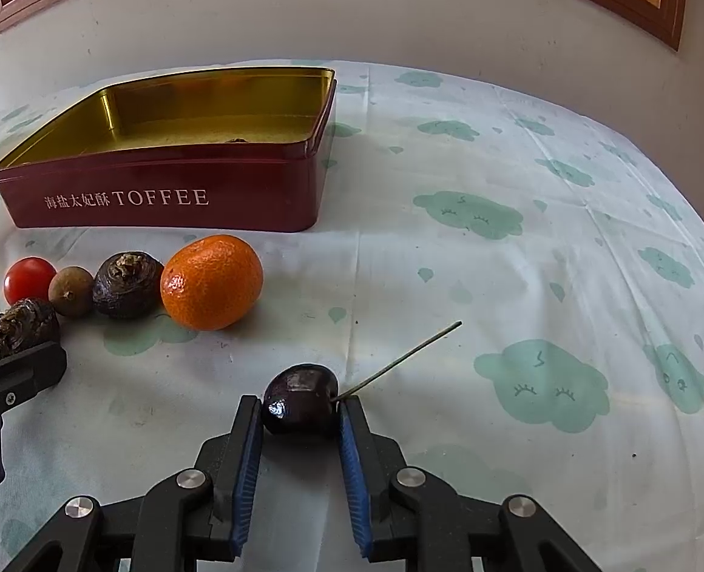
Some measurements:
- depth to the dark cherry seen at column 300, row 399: 11.0 cm.
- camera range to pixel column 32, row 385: 9.9 cm.
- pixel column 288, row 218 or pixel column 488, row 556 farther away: Pixel column 288, row 218.
